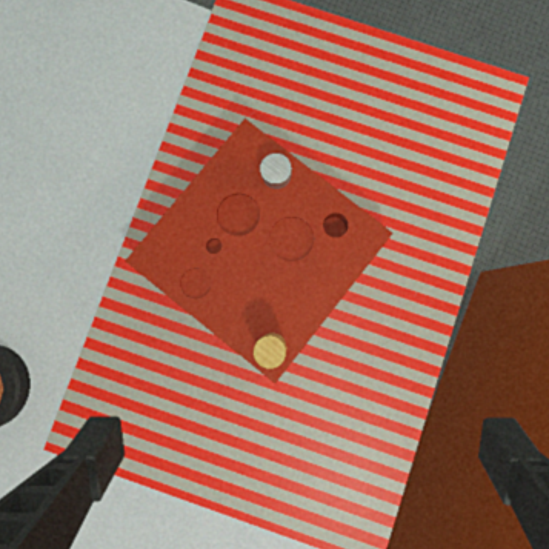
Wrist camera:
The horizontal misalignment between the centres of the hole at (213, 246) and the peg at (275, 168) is 96 mm.
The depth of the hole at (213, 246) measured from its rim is 11 mm.
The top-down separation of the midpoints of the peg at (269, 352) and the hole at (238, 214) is 137 mm.
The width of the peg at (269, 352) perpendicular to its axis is 28 mm.
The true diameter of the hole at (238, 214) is 44 mm.
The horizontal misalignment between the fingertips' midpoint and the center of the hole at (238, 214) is 144 mm.
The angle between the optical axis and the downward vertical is 5°.
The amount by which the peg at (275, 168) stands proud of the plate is 22 mm.
